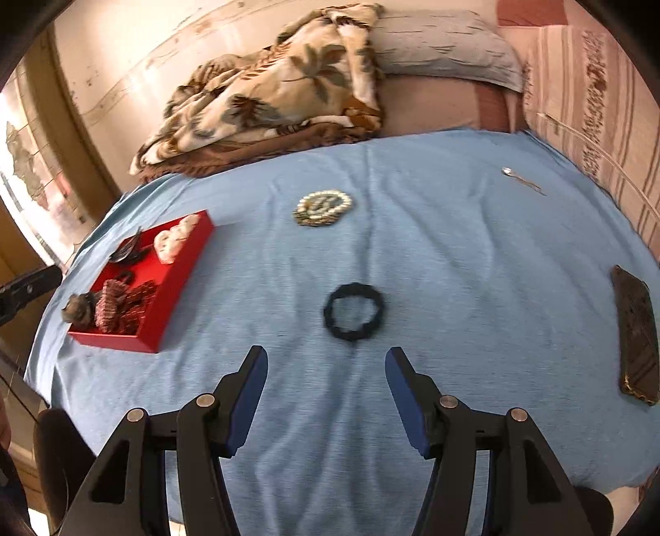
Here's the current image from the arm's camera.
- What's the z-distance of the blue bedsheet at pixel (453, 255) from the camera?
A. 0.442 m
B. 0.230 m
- B. 0.230 m
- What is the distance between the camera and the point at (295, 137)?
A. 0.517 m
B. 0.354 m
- A. 0.517 m
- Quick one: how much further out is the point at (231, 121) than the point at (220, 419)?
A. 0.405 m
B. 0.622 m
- A. 0.405 m
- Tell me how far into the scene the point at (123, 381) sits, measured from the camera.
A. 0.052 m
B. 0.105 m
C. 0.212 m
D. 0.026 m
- C. 0.212 m
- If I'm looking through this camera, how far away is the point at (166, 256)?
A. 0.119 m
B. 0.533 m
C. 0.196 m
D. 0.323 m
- D. 0.323 m
